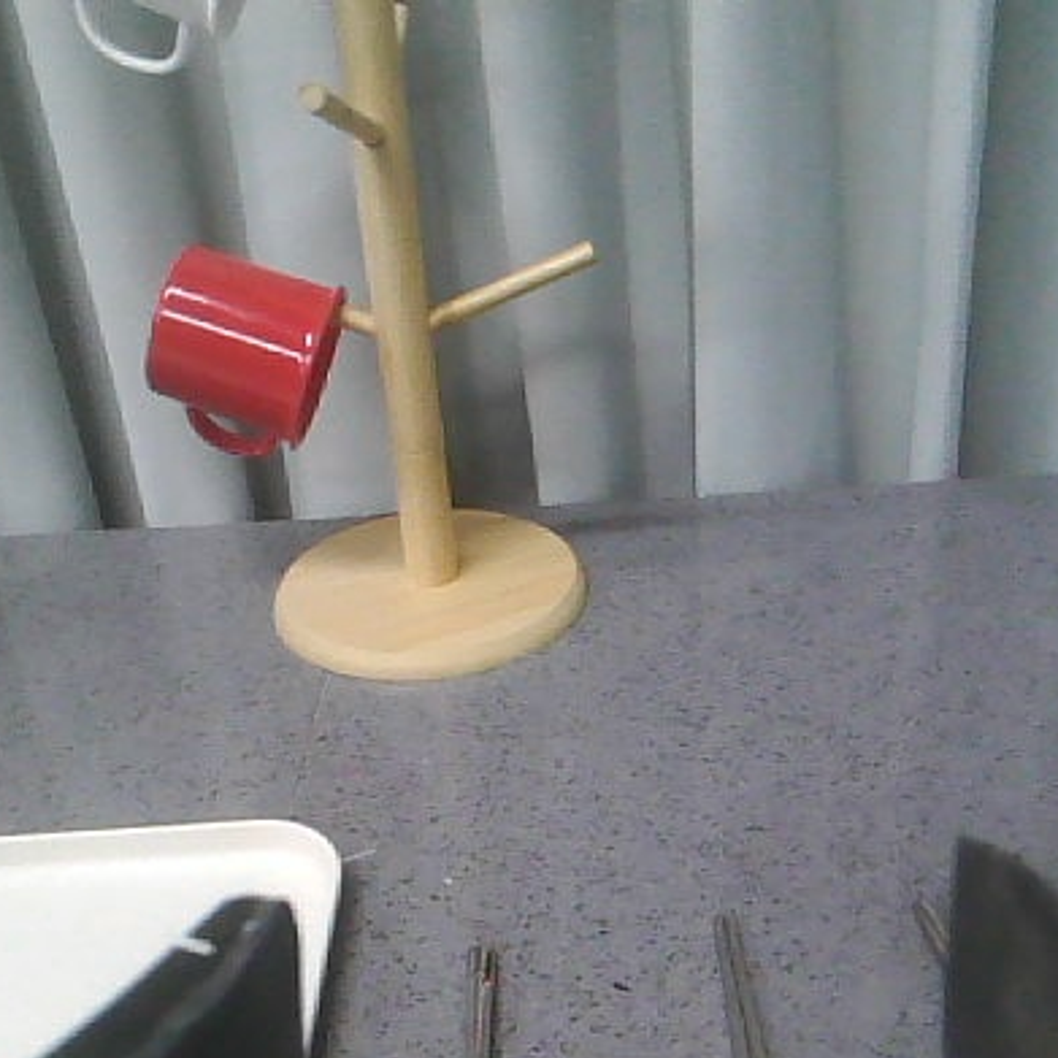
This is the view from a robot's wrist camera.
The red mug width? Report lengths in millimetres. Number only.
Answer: 71
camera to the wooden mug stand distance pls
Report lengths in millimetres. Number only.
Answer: 629
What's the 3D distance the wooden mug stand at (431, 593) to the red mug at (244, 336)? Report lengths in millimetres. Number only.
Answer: 148
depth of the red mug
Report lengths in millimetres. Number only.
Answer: 545
